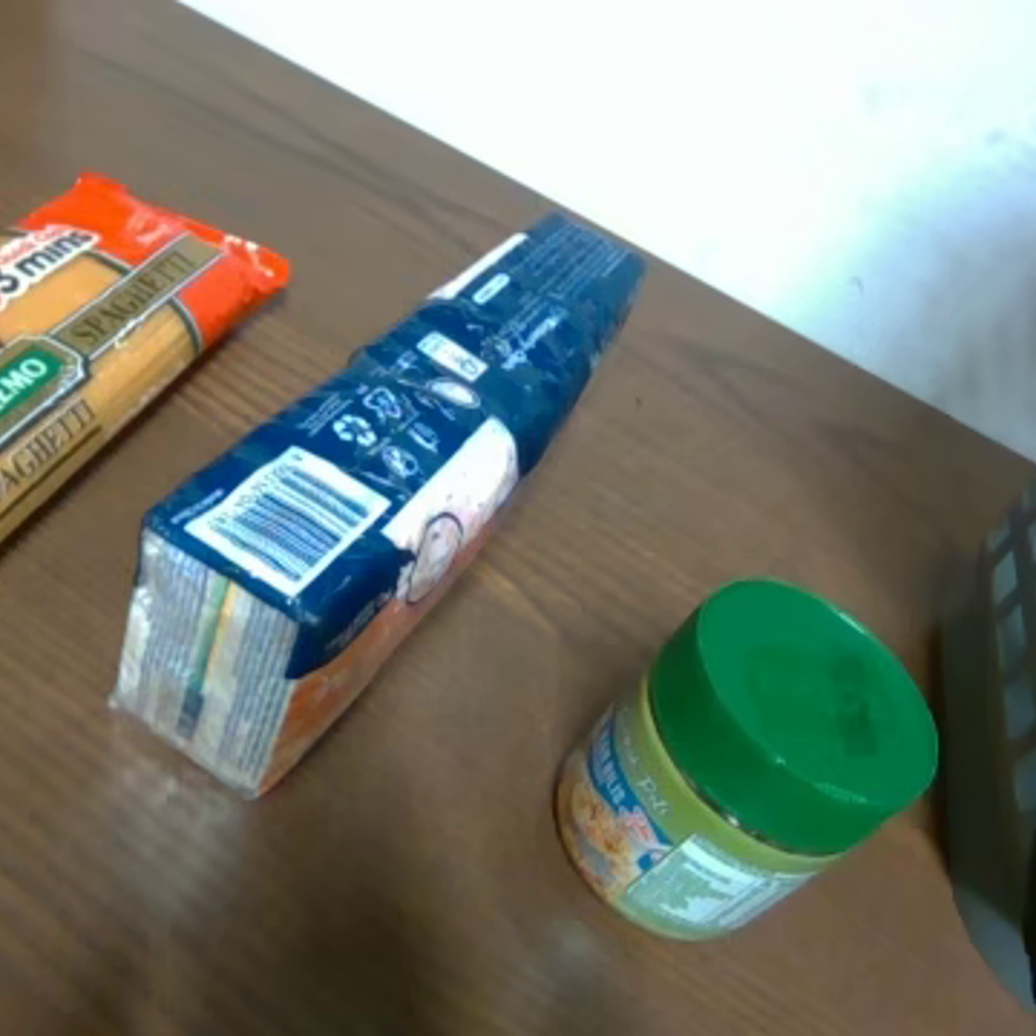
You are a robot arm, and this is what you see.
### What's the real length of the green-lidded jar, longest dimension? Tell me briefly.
Best guess, 3.9 inches.

